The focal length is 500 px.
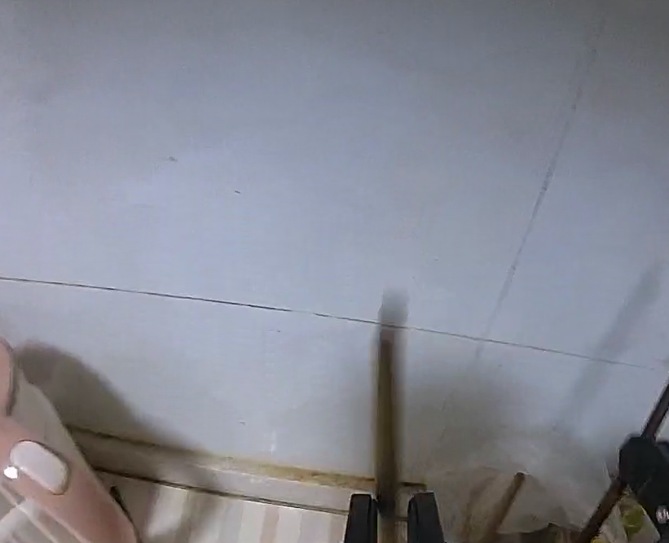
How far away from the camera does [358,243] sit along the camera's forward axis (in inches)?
9.81

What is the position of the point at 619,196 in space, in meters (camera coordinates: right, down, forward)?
(0.132, -0.041, 0.208)

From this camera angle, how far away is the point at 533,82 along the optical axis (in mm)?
186

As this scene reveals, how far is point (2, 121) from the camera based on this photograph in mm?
221

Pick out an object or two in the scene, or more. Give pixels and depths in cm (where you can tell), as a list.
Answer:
- pale tiled wall (299, 109): 21.0 cm
- brown chopstick (388, 411)

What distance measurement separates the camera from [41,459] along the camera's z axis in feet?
0.655

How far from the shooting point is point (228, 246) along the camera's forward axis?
0.260 metres

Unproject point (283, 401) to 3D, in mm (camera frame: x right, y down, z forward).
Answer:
(-36, 89, 334)

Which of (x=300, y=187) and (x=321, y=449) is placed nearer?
(x=300, y=187)

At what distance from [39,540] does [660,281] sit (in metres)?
0.389

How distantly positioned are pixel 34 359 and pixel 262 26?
304 mm

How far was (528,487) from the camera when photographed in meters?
0.296

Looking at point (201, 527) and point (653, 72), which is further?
point (201, 527)

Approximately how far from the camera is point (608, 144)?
19.5cm

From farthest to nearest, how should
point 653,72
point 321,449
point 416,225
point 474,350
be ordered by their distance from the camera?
point 321,449 > point 474,350 > point 416,225 > point 653,72

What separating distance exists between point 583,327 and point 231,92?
223mm

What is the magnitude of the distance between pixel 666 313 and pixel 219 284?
25.7 cm

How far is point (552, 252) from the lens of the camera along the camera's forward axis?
234 millimetres
